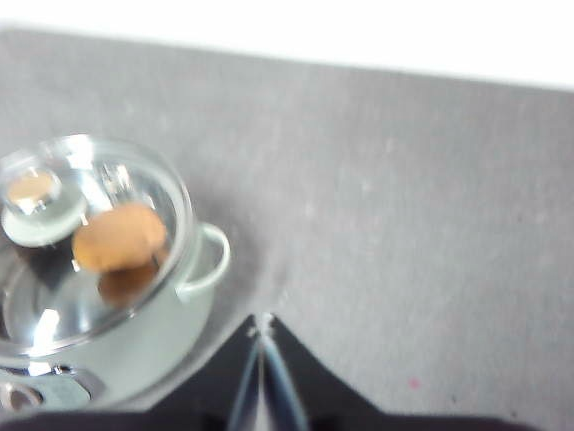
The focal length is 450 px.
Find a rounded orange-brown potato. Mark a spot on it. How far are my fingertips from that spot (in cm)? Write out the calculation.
Where the fingertips would meet: pixel (261, 325), depth ~ 13.4 cm
Rounded orange-brown potato: pixel (119, 239), depth ~ 44.0 cm
Ahead = object depth - fingertip depth = 44.0 - 13.4 = 30.6 cm
Right of the fingertips ~ -13.9 cm
Down from the fingertips ~ -2.5 cm
Straight-line distance = sqrt(ahead**2 + right**2 + down**2) = sqrt(30.6**2 + (-13.9)**2 + (-2.5)**2) = 33.7 cm
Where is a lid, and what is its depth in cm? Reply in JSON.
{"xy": [15, 294], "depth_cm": 47.2}
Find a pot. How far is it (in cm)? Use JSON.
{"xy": [32, 325], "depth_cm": 46.7}
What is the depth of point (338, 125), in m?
0.672
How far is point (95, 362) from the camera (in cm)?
36.1
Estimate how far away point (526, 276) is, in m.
0.494
